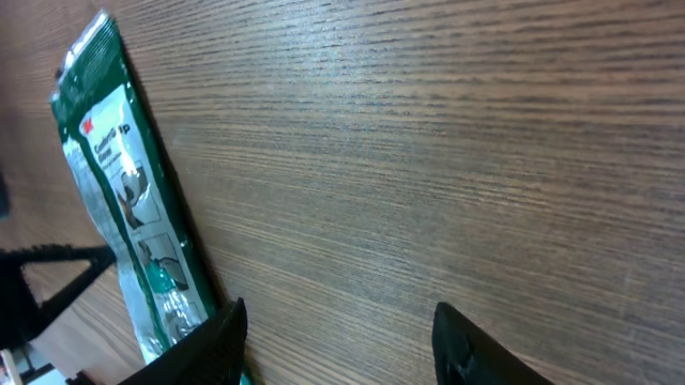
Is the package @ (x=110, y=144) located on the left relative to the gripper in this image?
Yes.
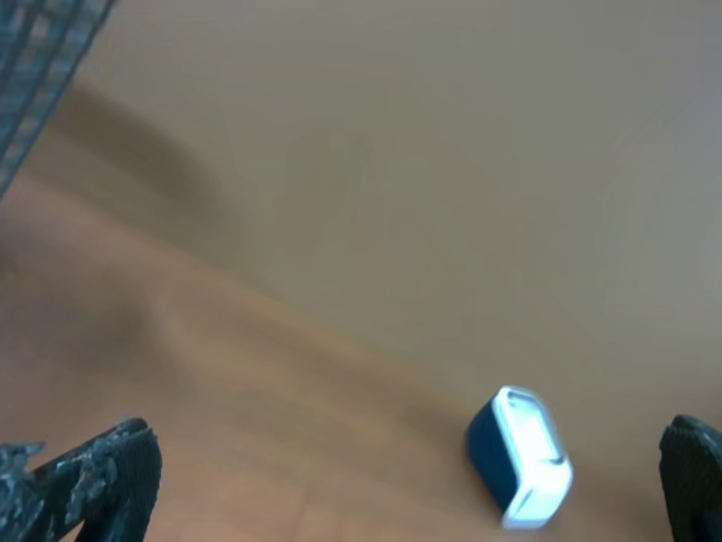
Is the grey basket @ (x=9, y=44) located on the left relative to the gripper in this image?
Yes.
